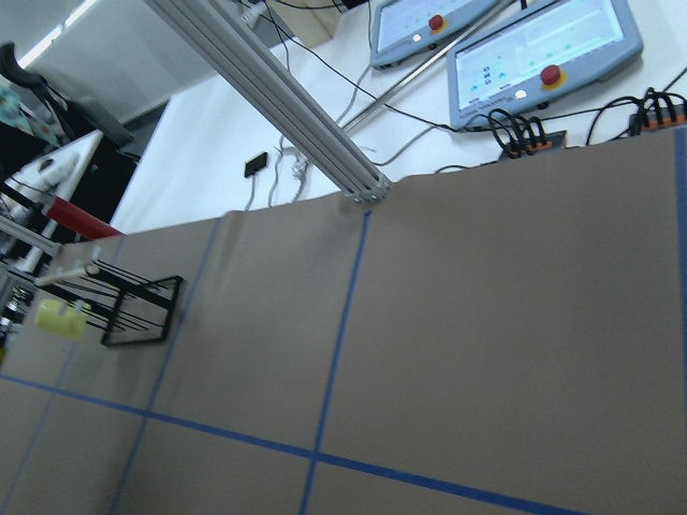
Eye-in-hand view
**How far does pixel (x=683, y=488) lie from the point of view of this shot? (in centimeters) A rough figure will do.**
Approximately 39 cm.

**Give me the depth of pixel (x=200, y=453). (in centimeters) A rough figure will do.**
I'd say 75 cm.

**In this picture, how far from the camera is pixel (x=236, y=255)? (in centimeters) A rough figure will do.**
Depth: 93 cm.

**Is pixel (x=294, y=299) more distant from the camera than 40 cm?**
Yes

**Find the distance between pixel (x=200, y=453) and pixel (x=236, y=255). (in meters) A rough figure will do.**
They're about 0.35 m apart.

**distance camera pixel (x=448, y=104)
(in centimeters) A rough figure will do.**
Somewhere near 93 cm.

